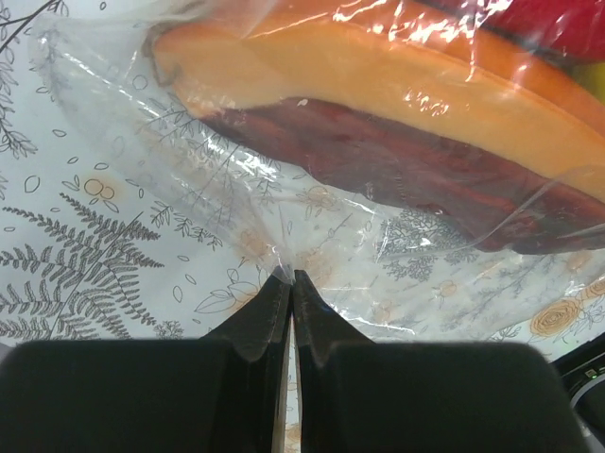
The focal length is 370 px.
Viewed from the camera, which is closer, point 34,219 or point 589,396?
point 34,219

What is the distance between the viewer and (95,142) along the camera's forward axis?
0.546 feet

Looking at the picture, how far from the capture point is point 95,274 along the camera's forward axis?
0.665 feet

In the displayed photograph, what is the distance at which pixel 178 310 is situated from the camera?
225 millimetres

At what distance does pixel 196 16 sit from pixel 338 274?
0.153m

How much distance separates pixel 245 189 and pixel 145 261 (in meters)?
0.070

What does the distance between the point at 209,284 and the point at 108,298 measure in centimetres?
5.8

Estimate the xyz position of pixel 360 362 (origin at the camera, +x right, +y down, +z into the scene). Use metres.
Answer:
(0.006, 0.011, 0.031)

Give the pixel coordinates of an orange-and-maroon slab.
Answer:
(378, 104)

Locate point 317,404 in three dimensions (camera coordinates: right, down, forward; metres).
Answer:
(0.003, 0.024, 0.051)

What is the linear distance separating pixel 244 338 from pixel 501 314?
255mm

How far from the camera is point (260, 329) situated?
0.269 feet

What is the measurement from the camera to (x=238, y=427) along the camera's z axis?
4.2cm

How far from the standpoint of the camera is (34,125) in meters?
0.159

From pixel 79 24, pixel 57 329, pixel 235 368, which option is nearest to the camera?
pixel 235 368

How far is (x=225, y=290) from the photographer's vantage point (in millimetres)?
221

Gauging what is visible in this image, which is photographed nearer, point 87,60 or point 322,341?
point 322,341

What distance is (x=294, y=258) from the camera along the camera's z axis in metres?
0.216
